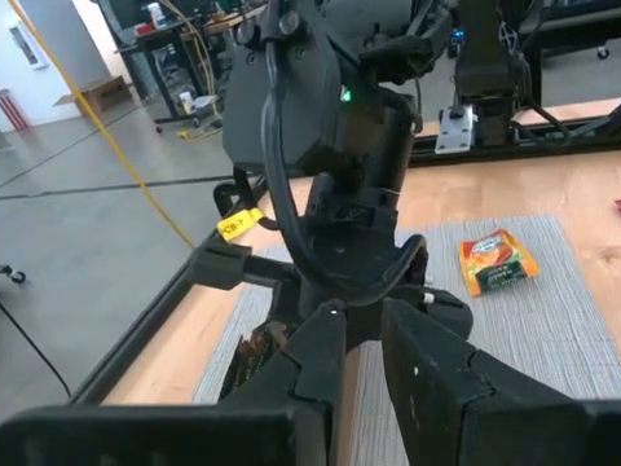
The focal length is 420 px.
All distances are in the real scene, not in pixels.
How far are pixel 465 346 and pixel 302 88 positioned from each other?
0.134 meters

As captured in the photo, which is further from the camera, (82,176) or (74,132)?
(74,132)

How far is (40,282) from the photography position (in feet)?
8.292

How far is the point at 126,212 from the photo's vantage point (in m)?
3.051

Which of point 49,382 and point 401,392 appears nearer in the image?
point 401,392

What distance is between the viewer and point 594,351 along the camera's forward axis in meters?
0.318

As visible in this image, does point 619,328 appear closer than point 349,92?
No

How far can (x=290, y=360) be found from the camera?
0.071 m

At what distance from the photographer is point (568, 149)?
1.828 feet

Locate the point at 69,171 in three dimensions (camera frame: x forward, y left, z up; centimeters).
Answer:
(434.1, 248.0, 63.2)

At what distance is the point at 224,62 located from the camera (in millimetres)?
4412

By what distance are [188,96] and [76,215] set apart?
1763 millimetres

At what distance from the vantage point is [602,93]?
2.562 meters

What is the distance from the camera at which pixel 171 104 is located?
4.453 m

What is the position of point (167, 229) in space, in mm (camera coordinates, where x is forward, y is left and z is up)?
(2651, 897, 20)

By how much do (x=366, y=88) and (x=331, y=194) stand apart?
0.063m

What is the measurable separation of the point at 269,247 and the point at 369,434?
307mm

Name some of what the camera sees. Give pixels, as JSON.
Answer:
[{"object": "yellow tag", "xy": [236, 225]}]
